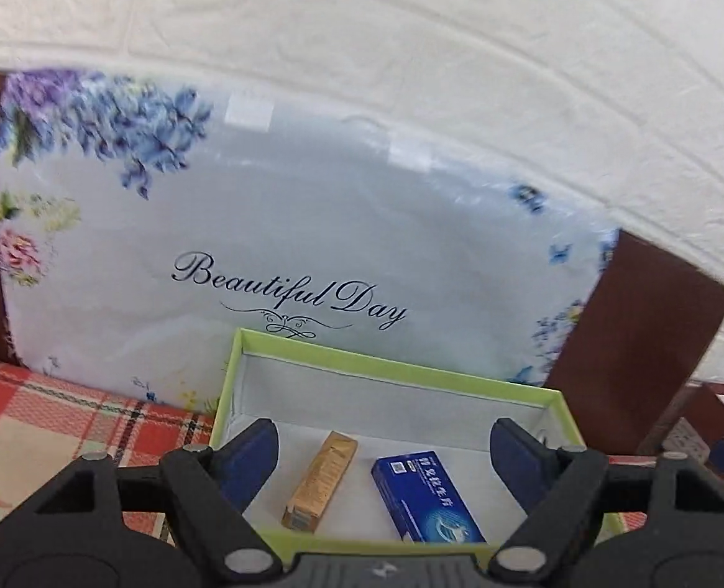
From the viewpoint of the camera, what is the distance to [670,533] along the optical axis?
0.054 meters

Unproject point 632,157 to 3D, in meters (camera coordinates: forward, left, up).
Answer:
(0.325, -0.223, 0.116)

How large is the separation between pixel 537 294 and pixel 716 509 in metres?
0.300

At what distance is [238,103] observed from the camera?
268mm

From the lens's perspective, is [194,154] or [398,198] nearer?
[194,154]

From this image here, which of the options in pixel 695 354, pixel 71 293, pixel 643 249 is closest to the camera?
pixel 71 293

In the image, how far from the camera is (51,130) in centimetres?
24.9

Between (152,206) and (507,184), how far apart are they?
24.6 centimetres

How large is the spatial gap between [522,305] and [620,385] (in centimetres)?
17.5

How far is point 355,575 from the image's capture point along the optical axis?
0.055 metres

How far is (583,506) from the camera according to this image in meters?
0.070

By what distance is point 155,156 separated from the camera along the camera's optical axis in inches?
10.62

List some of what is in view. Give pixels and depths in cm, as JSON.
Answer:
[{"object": "blue carton", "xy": [428, 500], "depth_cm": 32.9}, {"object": "green-rimmed box", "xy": [391, 369], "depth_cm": 35.3}, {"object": "flowered cushion", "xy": [279, 242], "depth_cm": 30.9}, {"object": "gold carton", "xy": [322, 481], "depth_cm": 30.5}]

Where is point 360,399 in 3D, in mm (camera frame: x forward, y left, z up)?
(367, 2, -86)

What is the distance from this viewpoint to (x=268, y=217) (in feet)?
0.985

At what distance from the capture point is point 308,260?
318 millimetres

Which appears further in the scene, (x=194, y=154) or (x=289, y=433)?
(x=289, y=433)

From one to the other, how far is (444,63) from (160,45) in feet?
0.632
